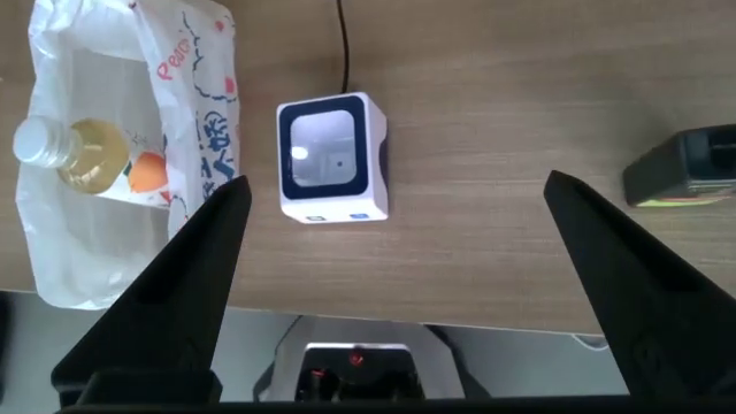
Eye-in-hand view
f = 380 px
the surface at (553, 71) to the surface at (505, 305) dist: 233 millimetres
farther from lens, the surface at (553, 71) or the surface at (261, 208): the surface at (261, 208)
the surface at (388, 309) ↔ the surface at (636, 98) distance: 308 millimetres
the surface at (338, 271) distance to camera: 388 millimetres
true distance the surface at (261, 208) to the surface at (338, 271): 118 millimetres
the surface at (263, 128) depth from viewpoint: 448 millimetres
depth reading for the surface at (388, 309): 367 millimetres
